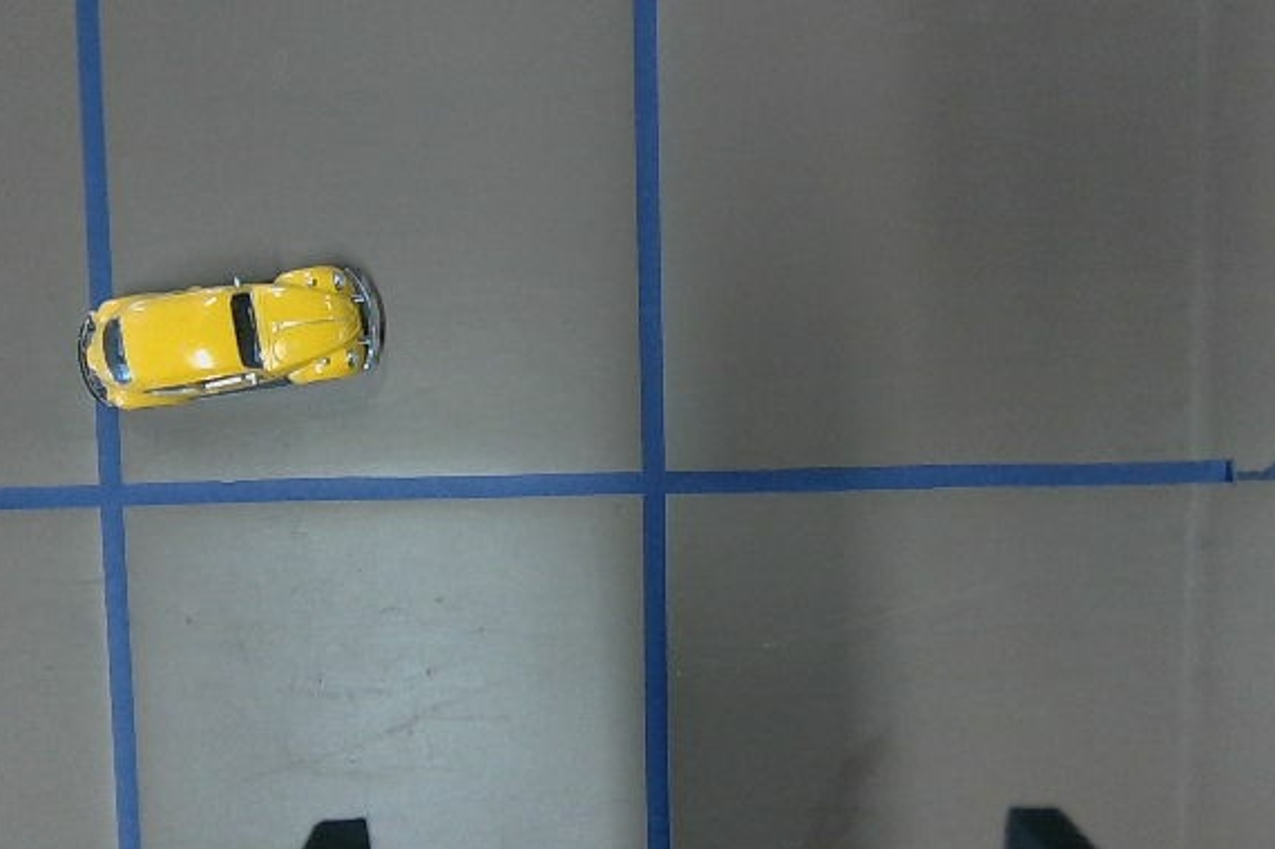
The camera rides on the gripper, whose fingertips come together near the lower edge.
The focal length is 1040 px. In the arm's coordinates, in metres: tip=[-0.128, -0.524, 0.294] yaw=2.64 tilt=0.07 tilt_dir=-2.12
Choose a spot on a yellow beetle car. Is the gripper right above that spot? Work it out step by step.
Yellow beetle car: at (309, 325)
Where the gripper would land: (631, 565)
Gap right in the picture: about -0.132 m
Gap up in the picture: about 0.107 m
Picture right, in the arm's axes = (cos(yaw), sin(yaw)) = (cos(2.64), sin(2.64)) = (-0.877, 0.481)
Picture up, in the arm's axes = (-sin(yaw), cos(yaw)) = (-0.481, -0.877)
Move = gap right * picture right + gap up * picture up = -0.132 * (-0.877, 0.481) + 0.107 * (-0.481, -0.877) = (0.064, -0.157) m
Goal = tip + move = (-0.128, -0.524) + (0.064, -0.157) = (-0.064, -0.681) m
Length of the move = sqrt(0.064^2 + (-0.157)^2) = 0.170 m
Lined up (within 0.02 m)? 0.170 >= 0.02, so no
